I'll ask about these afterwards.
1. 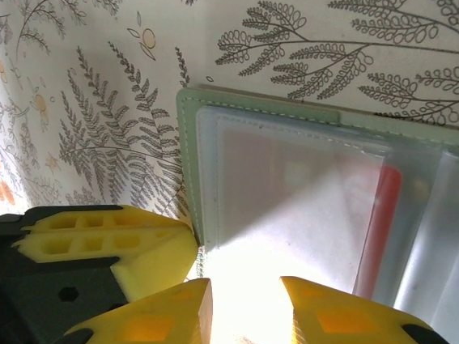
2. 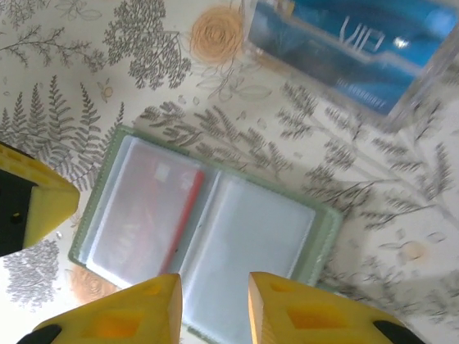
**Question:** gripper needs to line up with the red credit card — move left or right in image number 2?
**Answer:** left

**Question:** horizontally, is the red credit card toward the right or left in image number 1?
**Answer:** right

